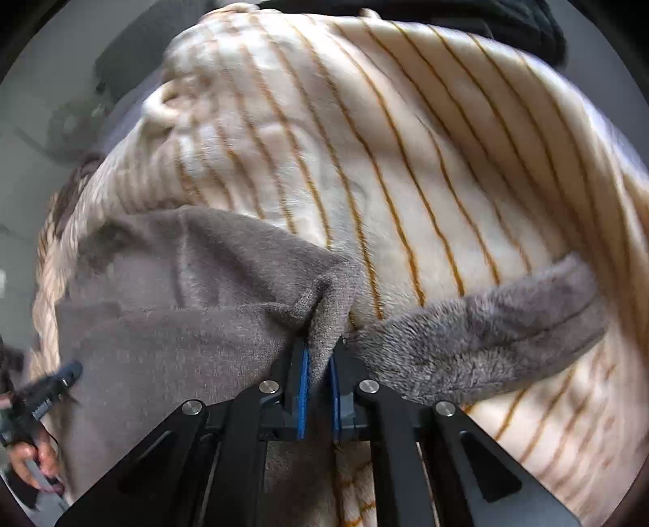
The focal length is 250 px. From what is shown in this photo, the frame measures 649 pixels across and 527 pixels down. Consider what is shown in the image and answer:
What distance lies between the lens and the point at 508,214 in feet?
0.306

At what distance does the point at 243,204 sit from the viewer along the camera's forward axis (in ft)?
0.451

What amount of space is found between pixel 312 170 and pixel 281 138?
0.085ft

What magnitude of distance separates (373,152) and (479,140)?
0.058 m

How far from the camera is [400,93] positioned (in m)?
0.103

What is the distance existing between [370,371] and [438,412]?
1.19 inches

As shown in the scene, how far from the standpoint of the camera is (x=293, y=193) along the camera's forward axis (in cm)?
13.0

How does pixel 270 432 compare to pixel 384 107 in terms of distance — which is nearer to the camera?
pixel 270 432

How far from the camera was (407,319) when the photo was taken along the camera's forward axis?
8.5 centimetres

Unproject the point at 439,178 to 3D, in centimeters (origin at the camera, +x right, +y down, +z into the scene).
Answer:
(5.9, -4.9, 10.8)

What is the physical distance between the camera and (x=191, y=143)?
0.424 feet

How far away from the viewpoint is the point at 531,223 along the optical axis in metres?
0.086

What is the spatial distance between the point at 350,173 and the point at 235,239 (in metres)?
0.068

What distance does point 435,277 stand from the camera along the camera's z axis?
3.75 inches

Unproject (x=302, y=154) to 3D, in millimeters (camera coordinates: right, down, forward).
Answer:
(-10, -67, 126)

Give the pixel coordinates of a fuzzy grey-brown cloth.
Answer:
(486, 324)

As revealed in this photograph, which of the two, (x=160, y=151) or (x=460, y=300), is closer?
(x=460, y=300)

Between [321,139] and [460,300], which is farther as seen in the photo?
[321,139]
